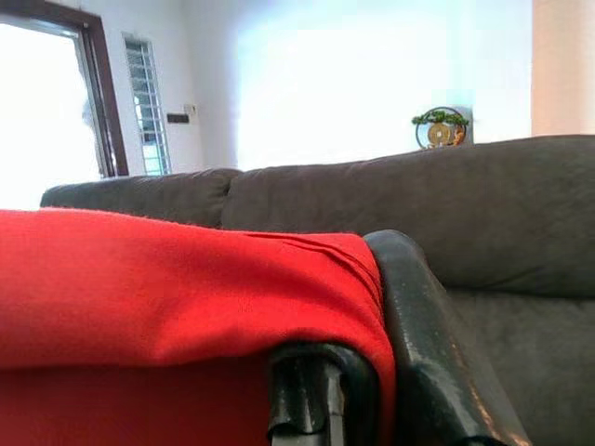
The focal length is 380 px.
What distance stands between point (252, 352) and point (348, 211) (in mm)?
529

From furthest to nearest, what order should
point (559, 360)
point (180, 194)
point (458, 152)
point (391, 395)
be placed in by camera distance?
point (180, 194), point (458, 152), point (559, 360), point (391, 395)

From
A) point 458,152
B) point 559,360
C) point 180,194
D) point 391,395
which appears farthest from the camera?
point 180,194

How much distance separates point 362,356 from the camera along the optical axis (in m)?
0.055

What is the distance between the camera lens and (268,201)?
662 mm

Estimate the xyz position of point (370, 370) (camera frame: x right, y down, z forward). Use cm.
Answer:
(1.1, 2.2, 5.5)

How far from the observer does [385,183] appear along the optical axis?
559 millimetres

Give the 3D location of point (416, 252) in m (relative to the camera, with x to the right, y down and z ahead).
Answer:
(0.023, 0.006, 0.073)

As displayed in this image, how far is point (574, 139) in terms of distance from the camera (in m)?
0.498

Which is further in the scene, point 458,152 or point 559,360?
point 458,152

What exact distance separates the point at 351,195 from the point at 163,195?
423 millimetres

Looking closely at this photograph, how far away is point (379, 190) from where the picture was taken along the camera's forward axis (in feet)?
1.835

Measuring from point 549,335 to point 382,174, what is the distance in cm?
30.2

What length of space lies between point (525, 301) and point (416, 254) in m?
0.512

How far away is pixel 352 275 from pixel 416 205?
0.496m

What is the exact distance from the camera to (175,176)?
2.675 feet

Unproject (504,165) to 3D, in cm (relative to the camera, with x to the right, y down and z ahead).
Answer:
(28.0, -7.2, 50.0)

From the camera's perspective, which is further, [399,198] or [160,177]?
[160,177]

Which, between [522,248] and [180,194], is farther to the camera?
[180,194]

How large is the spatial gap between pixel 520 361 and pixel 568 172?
0.809 ft

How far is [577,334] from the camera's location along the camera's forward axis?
0.458m

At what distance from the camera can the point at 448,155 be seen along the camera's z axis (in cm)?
54.4

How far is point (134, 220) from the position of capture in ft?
0.199
